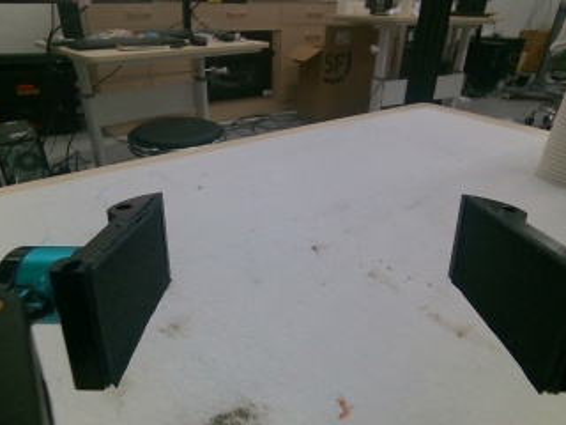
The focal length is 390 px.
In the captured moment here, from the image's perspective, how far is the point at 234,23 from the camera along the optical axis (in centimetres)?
254.6

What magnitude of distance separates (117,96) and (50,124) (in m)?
0.886

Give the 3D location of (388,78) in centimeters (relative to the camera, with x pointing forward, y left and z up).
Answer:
(236.5, -64.6, 82.1)

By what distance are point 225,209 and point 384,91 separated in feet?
7.130

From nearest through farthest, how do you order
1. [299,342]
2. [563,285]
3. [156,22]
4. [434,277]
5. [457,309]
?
[563,285], [299,342], [457,309], [434,277], [156,22]

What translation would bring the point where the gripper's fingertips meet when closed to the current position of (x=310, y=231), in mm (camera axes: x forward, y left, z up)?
(220, -16, -9)

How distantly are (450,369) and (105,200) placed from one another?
32.6cm

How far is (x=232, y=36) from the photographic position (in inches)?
67.77

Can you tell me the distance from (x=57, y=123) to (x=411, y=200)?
8.400ft

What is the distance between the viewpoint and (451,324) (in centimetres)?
24.0

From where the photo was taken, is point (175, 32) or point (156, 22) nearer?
point (175, 32)

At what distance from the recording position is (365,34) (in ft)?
8.419

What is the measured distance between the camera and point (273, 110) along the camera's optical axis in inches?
115.80

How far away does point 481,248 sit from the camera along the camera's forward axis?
0.310 feet

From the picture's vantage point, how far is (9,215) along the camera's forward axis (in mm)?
344

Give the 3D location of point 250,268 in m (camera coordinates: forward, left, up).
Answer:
(0.285, 0.024, -0.041)

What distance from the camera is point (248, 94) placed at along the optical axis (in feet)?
9.367

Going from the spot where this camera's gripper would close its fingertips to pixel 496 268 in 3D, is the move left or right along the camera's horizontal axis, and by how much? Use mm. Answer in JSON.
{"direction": "right", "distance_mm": 41}

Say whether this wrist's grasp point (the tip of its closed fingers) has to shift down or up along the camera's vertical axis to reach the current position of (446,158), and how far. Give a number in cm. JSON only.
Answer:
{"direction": "up", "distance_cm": 7.7}

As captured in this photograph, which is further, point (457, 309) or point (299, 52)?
point (299, 52)

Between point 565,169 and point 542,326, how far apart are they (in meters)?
0.438

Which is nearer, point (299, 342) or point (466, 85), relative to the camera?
point (299, 342)

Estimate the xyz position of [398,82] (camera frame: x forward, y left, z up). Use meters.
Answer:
(2.272, -0.683, 0.767)

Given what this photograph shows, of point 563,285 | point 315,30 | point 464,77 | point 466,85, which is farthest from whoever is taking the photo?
point 466,85

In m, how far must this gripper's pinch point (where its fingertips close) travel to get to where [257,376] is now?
0.122

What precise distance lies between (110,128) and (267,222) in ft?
5.957

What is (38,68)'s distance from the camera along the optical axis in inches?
93.21
